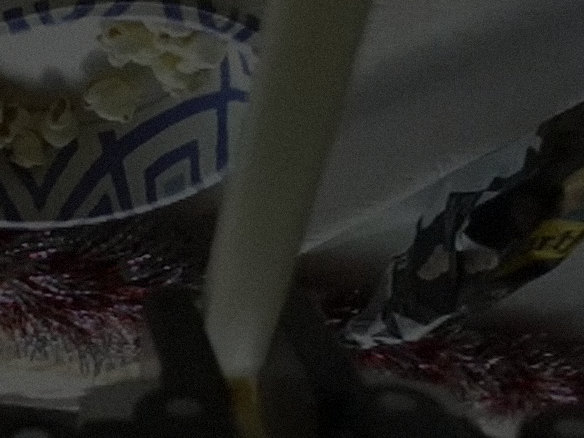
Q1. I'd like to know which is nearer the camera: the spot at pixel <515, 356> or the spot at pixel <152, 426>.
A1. The spot at pixel <152, 426>

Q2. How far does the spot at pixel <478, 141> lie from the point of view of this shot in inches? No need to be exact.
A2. 19 inches

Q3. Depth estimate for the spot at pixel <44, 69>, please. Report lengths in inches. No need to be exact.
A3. 15 inches

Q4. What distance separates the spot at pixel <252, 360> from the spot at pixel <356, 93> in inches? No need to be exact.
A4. 12 inches

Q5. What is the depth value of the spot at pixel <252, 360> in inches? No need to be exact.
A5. 6 inches

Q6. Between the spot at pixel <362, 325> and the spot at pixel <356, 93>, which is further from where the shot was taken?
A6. The spot at pixel <362, 325>

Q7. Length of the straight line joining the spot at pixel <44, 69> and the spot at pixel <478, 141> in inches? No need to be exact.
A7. 7 inches

